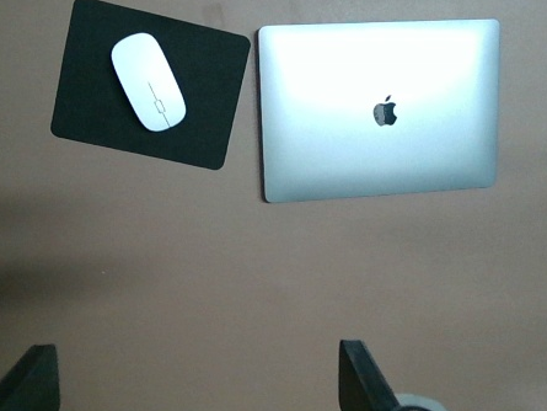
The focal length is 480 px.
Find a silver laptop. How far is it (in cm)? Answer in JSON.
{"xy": [376, 108], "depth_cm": 57.9}
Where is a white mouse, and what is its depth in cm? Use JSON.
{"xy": [146, 78], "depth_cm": 53.6}
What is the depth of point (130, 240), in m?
0.583
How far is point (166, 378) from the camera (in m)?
0.613
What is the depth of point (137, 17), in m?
0.545
